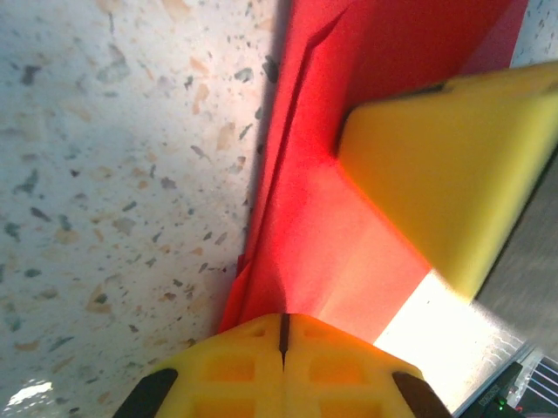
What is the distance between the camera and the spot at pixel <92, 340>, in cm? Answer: It's about 6.1 cm away.
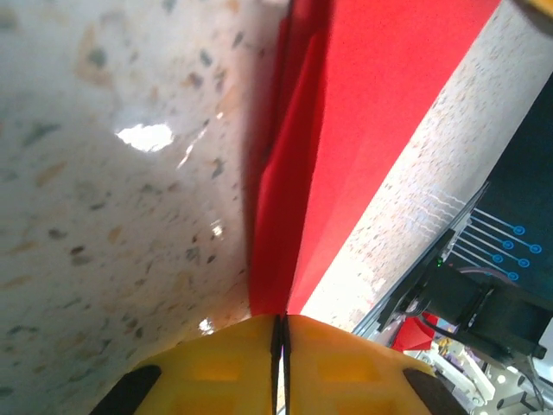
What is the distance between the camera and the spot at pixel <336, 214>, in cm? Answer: It's about 10.7 cm away.
